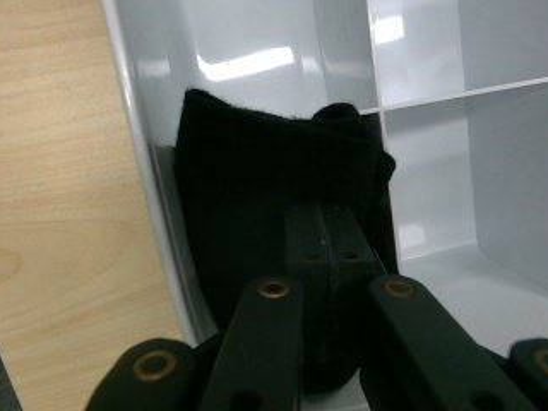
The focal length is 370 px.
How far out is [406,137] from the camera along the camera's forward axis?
16.3cm

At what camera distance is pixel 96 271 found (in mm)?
160

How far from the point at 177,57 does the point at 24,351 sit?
0.142m

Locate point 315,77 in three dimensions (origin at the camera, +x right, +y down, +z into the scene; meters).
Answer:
(0.017, -0.053, 0.154)

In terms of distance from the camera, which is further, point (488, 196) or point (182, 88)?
point (488, 196)

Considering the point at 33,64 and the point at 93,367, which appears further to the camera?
the point at 93,367

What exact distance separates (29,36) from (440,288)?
0.627 feet

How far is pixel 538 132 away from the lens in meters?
0.127

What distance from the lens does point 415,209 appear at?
17.0 cm

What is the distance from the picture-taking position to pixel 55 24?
141mm

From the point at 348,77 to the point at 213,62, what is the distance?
0.178 ft

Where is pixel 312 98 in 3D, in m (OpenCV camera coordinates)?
(0.016, -0.045, 0.155)

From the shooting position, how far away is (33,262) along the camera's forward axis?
0.511 ft

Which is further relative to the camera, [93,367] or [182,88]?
[93,367]

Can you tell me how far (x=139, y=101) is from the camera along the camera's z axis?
0.080 m

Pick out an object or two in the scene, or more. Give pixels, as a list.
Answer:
- black cloth (257, 180)

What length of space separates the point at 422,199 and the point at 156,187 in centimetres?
12.8

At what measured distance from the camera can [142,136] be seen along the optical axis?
3.15 inches
